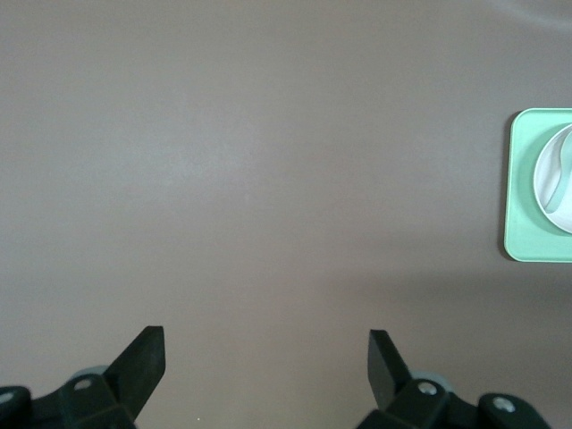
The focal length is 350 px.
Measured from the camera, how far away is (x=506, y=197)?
1.997ft

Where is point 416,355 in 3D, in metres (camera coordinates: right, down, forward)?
(0.235, 0.251, 0.631)

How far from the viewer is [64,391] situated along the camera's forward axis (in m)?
0.10

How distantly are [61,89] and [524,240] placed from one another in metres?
0.88

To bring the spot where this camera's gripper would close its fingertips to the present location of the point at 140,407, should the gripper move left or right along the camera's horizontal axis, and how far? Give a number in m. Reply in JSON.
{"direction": "left", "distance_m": 0.046}

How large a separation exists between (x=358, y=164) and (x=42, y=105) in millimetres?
585

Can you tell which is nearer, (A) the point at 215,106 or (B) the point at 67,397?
(B) the point at 67,397

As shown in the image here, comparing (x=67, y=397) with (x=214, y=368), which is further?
(x=214, y=368)

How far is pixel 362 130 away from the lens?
0.61 m

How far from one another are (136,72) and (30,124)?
0.22 meters

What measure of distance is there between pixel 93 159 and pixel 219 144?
0.771 feet

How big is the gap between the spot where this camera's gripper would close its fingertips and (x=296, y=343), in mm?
504

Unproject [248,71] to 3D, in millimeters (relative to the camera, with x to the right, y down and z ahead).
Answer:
(-71, -260, 612)

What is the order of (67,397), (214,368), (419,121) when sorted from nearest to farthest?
(67,397) → (419,121) → (214,368)

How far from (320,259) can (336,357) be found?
18.6cm

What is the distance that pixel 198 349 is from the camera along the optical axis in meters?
0.65

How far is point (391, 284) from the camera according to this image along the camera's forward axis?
62.6 centimetres

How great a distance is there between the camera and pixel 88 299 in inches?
25.47

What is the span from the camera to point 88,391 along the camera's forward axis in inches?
4.11

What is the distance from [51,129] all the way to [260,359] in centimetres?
57.3

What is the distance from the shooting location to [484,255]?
2.027ft

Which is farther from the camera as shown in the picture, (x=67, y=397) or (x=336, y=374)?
(x=336, y=374)

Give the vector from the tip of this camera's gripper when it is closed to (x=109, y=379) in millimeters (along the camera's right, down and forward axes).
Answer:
(-50, -8, -49)

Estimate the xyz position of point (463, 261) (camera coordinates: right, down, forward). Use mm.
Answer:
(314, 77, 620)

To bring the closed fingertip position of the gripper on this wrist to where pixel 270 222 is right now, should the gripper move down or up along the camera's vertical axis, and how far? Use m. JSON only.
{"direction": "up", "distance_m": 0.054}

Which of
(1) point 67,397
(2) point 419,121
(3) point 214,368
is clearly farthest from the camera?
(3) point 214,368

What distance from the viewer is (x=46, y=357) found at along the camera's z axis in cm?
65.7
